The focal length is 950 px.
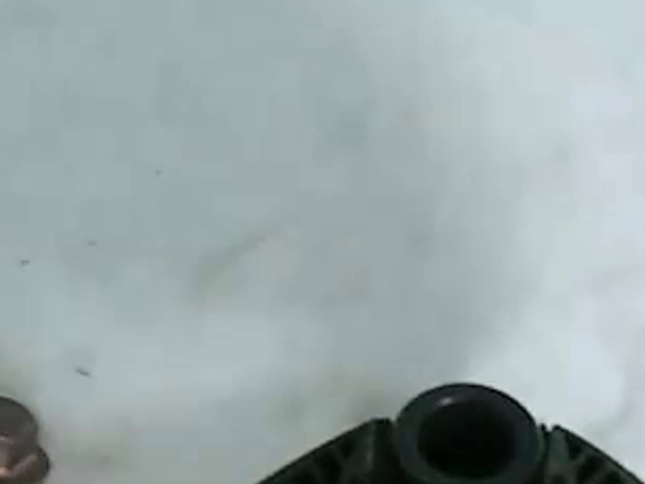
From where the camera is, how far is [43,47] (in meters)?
0.15

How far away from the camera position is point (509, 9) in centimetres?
13.8

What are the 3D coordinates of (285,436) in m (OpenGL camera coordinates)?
(-0.006, -0.031, -0.150)

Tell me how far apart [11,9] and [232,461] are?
75mm

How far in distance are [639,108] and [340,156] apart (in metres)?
0.04

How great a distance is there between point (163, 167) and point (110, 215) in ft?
0.04

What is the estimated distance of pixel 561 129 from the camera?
139mm

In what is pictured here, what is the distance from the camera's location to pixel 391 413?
0.15 meters

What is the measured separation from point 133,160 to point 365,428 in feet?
0.18

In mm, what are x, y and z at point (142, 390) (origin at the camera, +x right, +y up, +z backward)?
(-28, -23, -152)

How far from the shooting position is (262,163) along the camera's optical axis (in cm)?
14.5

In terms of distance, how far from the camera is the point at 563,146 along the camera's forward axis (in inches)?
5.47

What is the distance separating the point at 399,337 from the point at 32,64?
0.221 feet

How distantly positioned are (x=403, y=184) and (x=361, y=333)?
0.079 feet

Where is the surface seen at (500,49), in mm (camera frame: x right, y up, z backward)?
(26, 28, -139)

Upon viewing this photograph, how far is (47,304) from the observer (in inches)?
6.01

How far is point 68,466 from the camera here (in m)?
0.15

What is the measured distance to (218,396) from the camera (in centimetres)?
15.1
